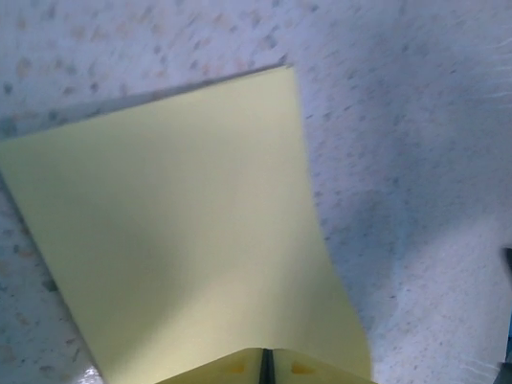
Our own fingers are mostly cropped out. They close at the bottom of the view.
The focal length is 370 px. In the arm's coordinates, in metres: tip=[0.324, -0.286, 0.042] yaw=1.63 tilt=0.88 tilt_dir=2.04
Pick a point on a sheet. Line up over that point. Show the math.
Sheet: at (167, 249)
Going straight down, the gripper lands at: (190, 329)
Error right in the image ≈ -0.007 m
Error up in the image ≈ 0.026 m
Image right, in the arm's axes = (cos(yaw), sin(yaw)) = (cos(1.63), sin(1.63)) = (-0.059, 0.998)
Image up, in the arm's axes = (-sin(yaw), cos(yaw)) = (-0.998, -0.059)
Move = error right × image right + error up × image up = -0.007 × (-0.059, 0.998) + 0.026 × (-0.998, -0.059) = (-0.026, -0.009) m
Target = tip + move = (0.324, -0.286) + (-0.026, -0.009) = (0.298, -0.295) m
Distance to move = √((-0.026)² + (-0.009)²) = 0.028 m
Already lined up (within 0.02 m)? 0.028 ≥ 0.02, so no
